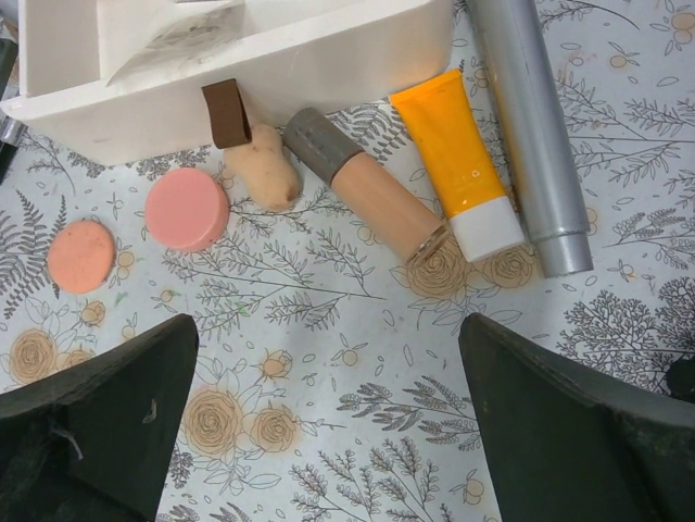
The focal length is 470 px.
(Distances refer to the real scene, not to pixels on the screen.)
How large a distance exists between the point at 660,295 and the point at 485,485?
0.141 m

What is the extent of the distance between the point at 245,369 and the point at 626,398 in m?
0.246

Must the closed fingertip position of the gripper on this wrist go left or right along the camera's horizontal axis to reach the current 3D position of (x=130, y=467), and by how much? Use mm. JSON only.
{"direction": "left", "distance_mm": 41}

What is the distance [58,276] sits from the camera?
0.325 meters

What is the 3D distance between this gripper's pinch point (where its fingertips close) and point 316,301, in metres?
0.146

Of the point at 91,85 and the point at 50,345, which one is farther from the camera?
the point at 50,345

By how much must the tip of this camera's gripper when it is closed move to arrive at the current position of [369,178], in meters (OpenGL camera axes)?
(0.019, 0.067, -0.123)

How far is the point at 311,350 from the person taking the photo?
0.948 ft

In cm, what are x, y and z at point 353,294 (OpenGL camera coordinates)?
(0.3, -2.0, -29.0)

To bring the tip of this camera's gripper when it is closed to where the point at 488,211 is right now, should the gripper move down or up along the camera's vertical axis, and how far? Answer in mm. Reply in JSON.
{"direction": "up", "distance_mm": 47}

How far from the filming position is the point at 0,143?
349 mm

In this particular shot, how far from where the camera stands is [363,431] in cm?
27.5

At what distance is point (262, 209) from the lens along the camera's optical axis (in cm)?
31.1

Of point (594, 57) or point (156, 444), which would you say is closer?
point (156, 444)

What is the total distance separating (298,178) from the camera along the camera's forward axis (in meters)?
0.294

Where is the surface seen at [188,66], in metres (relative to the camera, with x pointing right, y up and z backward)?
(-0.086, 0.105, -0.251)

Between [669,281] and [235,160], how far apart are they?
255 millimetres

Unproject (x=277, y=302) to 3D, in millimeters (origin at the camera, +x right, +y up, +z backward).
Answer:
(-45, -27, -298)

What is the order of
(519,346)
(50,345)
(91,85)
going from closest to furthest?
(519,346) < (91,85) < (50,345)

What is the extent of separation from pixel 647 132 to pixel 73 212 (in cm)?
38.3

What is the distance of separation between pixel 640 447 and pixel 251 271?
26.3cm

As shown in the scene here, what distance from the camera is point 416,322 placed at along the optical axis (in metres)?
0.281

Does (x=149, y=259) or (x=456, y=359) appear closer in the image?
(x=456, y=359)

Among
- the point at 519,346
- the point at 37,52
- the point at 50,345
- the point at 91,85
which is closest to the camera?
the point at 519,346

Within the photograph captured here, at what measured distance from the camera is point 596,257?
0.269 metres

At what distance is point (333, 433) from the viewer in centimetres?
27.8

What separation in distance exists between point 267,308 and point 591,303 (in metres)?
0.190
